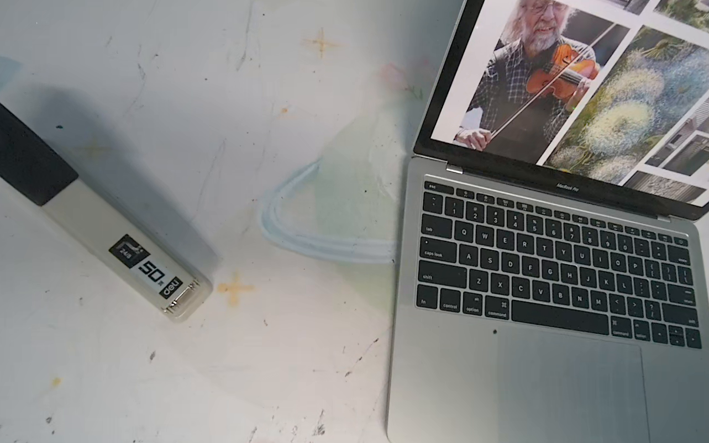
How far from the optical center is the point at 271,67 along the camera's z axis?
338 millimetres

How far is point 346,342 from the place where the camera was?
0.268 m

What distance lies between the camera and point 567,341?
0.286 metres

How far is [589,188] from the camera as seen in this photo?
12.49 inches

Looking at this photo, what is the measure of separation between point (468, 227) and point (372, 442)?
17.3 cm

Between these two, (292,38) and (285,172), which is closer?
(285,172)

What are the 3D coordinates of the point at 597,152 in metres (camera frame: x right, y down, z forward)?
(0.201, -0.052, 0.293)

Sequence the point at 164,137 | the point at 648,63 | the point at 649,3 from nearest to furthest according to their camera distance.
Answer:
the point at 649,3
the point at 648,63
the point at 164,137

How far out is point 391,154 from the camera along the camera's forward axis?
0.328 m

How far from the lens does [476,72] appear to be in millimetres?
263

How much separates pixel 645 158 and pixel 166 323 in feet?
1.264

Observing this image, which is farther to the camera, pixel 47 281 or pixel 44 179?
pixel 47 281

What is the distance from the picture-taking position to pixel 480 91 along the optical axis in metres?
0.272

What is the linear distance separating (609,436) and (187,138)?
0.397m

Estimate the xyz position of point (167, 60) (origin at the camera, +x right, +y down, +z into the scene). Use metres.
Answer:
(-0.145, -0.117, 0.325)

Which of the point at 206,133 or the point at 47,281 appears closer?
the point at 47,281

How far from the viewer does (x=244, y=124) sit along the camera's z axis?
0.316 m

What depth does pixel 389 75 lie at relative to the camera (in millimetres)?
356

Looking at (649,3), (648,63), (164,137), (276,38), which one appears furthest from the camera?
(276,38)

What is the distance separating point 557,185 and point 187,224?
304 millimetres

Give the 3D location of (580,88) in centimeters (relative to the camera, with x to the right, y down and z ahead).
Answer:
(16.3, -8.9, 26.1)

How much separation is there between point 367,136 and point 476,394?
8.53 inches

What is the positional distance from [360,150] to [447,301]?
140 millimetres
